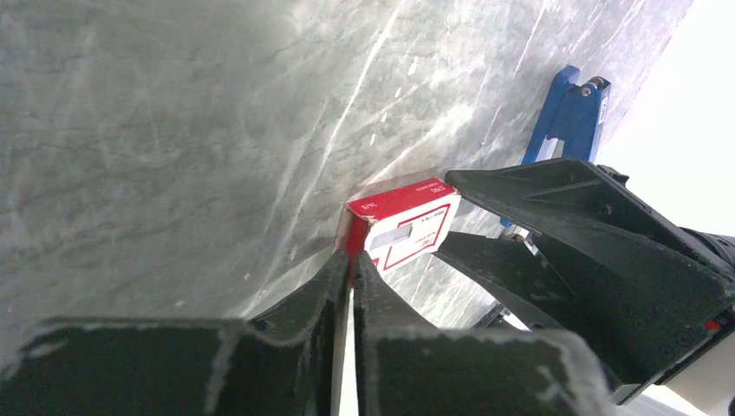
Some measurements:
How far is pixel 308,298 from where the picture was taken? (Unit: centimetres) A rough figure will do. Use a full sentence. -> From the viewpoint of this photo, pixel 308,298 is 9 centimetres away.
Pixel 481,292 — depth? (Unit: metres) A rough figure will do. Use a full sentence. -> From where the picture was taken, pixel 481,292 is about 0.47 metres away.
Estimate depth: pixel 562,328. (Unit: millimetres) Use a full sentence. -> Seen from the camera, pixel 562,328 lies at a depth of 187 millimetres.
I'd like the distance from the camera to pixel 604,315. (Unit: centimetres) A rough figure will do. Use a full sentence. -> The depth of pixel 604,315 is 19 centimetres.
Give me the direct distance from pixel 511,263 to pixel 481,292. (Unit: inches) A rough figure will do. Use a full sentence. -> The estimated distance from pixel 481,292 to pixel 511,263 is 11 inches.
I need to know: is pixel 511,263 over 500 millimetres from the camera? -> no
